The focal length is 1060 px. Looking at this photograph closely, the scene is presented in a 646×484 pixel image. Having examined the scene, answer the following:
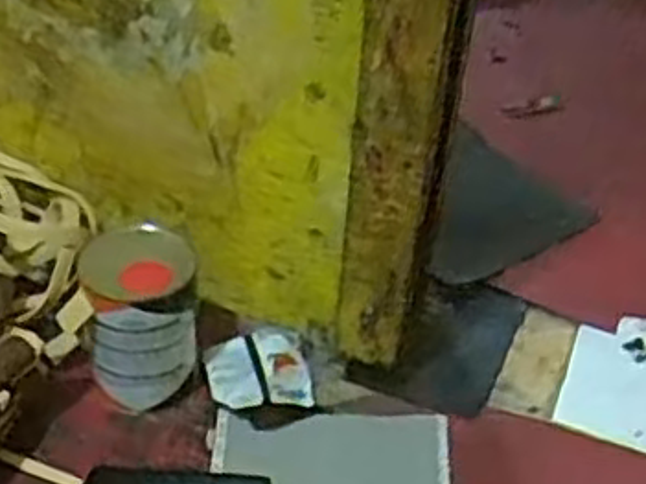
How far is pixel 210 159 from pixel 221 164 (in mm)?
12

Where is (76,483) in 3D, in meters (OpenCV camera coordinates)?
(-0.211, 0.207, 0.918)

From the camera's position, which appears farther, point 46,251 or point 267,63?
point 46,251

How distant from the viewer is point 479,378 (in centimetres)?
112.9

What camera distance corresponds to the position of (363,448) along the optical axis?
965mm

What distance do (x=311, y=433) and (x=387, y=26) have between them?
0.388 metres

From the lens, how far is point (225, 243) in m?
1.029

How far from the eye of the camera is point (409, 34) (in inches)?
30.92

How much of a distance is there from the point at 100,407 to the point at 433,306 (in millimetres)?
358

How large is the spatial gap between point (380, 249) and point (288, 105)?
146 mm

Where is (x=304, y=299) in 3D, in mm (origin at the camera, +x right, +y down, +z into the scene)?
(-18, 56, 1036)

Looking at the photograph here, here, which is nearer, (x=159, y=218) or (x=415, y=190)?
(x=415, y=190)

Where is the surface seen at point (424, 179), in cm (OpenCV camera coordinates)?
(8.4, -5.2, 88.1)

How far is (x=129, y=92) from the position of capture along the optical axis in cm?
98.5

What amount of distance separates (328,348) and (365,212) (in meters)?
0.237

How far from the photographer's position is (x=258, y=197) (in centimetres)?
98.2

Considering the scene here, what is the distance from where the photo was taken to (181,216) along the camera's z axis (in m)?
1.038

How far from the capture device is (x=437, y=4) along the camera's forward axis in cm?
77.4

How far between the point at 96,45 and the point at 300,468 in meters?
0.422

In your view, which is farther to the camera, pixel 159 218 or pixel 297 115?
pixel 159 218

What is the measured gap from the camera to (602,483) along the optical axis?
0.955 meters
